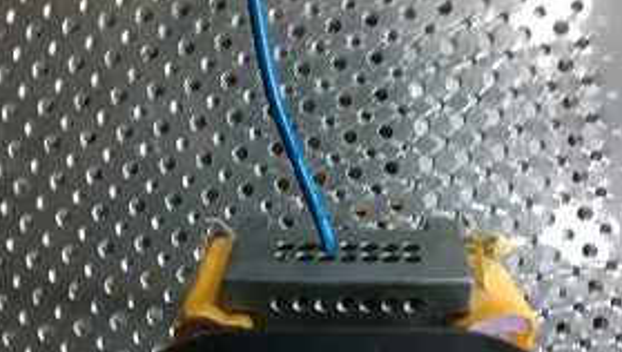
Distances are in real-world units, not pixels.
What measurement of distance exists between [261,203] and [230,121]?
4.8 centimetres

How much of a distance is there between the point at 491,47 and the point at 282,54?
114 millimetres

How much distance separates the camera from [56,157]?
0.374 m

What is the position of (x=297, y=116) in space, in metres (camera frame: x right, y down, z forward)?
(-0.007, -0.032, 0.367)

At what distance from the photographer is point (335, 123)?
36.7 cm

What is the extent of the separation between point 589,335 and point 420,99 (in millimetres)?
158

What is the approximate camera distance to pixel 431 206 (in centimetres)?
36.2

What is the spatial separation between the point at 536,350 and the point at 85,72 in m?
0.288

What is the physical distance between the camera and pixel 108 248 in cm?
37.4

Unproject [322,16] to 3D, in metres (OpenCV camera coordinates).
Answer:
(0.006, -0.086, 0.368)

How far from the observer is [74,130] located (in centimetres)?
37.4

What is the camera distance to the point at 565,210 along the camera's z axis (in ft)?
1.169

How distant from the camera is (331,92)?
36.7 centimetres

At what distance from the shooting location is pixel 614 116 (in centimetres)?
35.7
